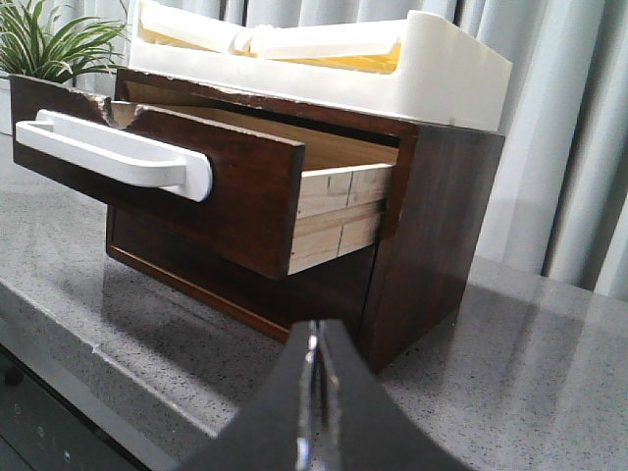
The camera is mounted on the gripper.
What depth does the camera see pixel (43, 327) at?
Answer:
about 16.2 inches
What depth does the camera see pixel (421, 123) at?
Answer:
about 14.0 inches
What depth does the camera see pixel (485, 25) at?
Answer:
about 31.5 inches
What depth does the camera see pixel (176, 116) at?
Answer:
about 12.4 inches
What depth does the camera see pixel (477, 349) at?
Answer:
about 18.6 inches
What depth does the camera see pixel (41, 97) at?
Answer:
about 15.7 inches
